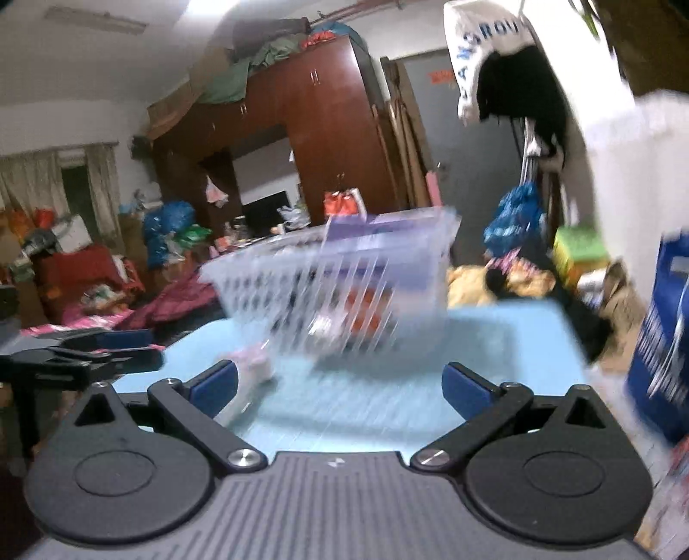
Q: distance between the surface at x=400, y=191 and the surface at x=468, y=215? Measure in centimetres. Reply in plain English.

Just about 61 cm.

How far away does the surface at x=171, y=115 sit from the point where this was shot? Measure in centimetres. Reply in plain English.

290 cm, roughly.

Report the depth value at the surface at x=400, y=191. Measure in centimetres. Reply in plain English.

Maybe 248 cm.

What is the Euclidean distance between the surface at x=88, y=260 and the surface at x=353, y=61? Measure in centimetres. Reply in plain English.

Around 302 cm, point to point.

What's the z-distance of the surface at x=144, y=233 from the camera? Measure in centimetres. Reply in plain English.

About 303 cm from the camera.

